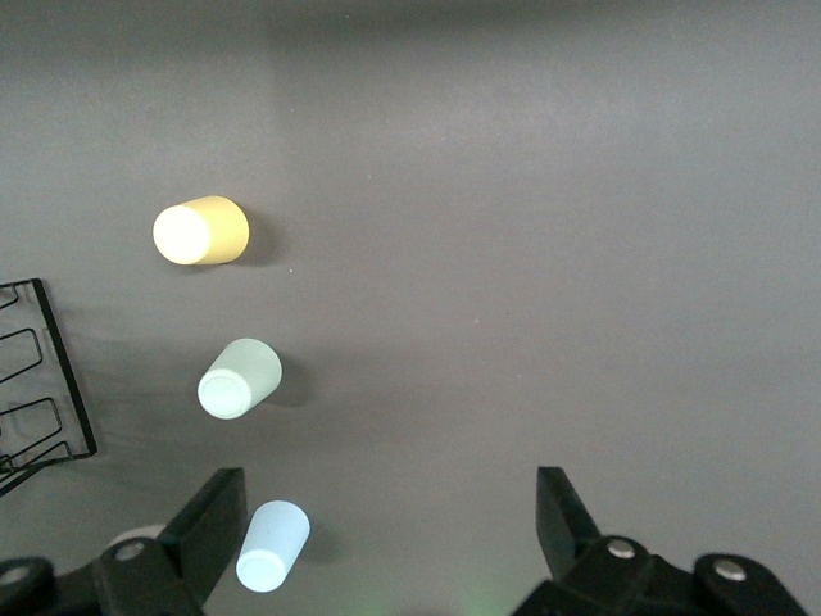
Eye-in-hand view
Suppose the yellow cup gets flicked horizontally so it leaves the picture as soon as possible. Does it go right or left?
left
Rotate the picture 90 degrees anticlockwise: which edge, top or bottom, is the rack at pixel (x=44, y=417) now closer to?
bottom
